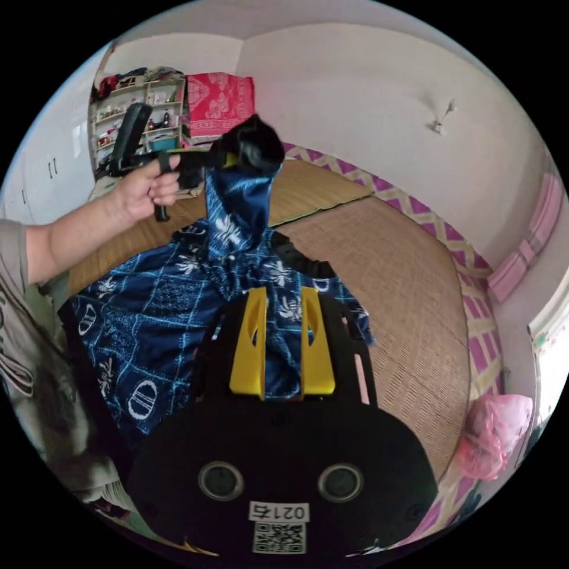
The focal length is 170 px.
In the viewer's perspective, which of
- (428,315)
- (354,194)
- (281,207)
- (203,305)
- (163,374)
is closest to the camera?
(163,374)

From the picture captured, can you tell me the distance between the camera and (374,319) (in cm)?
71.9

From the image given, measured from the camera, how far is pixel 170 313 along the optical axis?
506 millimetres

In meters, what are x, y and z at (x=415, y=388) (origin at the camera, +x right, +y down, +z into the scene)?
(0.569, 0.432, 0.520)

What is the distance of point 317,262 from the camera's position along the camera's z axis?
0.829 m

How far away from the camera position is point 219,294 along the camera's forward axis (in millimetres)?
606

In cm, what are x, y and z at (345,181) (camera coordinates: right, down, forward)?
(96.8, -173.3, 224.5)

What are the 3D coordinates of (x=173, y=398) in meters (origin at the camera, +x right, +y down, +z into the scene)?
(-0.337, 0.326, 0.370)

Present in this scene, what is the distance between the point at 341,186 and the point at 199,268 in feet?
7.043

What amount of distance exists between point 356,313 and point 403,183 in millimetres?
2709

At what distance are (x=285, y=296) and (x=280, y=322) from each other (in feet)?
0.415

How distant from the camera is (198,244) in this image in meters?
0.707

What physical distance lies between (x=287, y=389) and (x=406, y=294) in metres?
0.915

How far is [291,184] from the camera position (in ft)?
5.157

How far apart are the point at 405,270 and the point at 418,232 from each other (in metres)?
1.329

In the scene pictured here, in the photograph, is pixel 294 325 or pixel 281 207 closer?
pixel 294 325

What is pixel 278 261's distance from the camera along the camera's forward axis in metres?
0.802

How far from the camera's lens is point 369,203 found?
6.115 ft

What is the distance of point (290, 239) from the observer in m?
0.947

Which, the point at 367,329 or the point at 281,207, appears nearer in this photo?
the point at 367,329

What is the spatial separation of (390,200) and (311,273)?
2561 millimetres

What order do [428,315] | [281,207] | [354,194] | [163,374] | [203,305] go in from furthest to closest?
[354,194], [281,207], [428,315], [203,305], [163,374]

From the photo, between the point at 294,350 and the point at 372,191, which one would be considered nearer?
the point at 294,350
